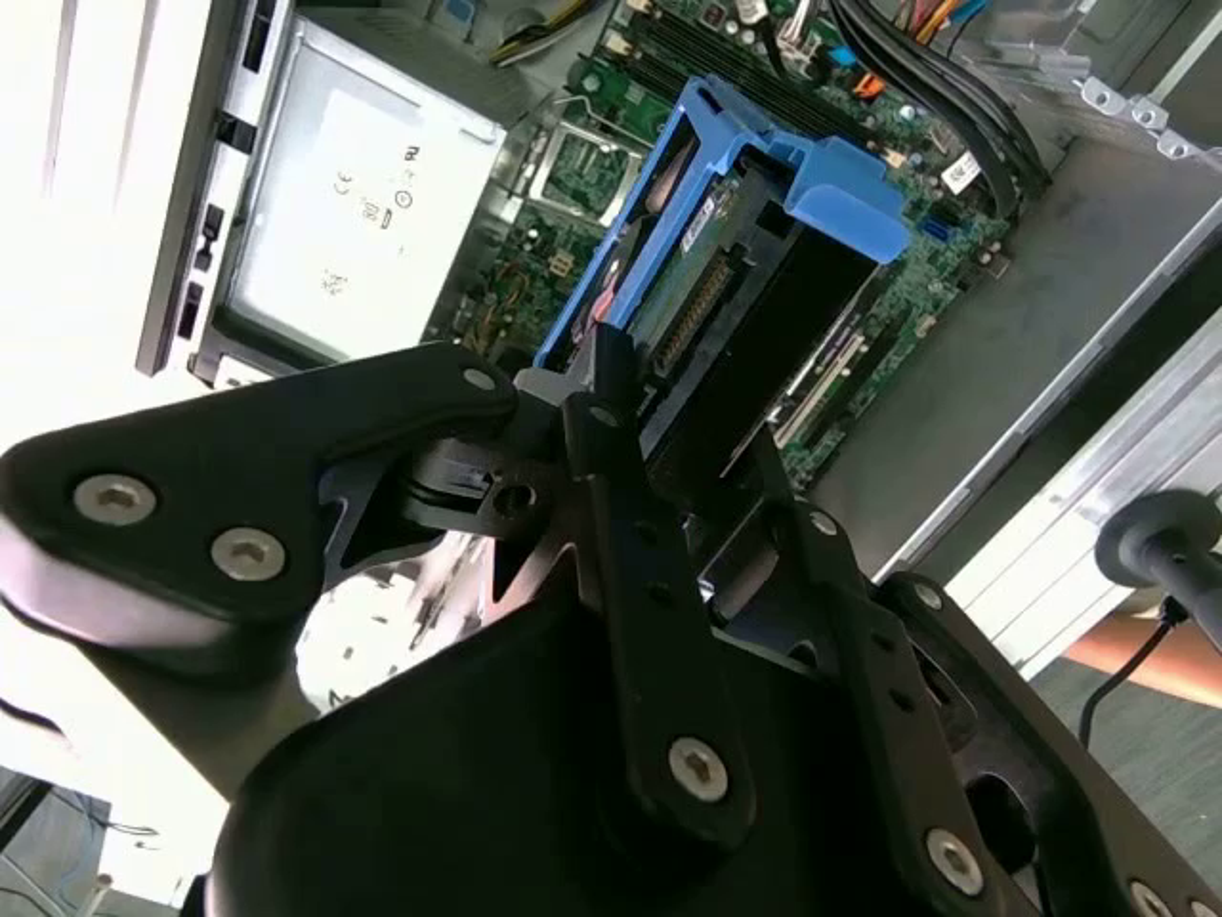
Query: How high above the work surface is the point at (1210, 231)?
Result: 166 millimetres
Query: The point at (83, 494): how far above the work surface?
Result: 394 millimetres
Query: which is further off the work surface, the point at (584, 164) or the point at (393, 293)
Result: The point at (393, 293)
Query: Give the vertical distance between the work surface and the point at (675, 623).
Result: 387 millimetres
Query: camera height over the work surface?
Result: 446 millimetres
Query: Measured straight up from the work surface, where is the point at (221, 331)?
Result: 164 millimetres
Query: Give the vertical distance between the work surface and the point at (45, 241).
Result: 0 millimetres
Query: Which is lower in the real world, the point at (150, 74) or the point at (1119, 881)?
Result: The point at (150, 74)
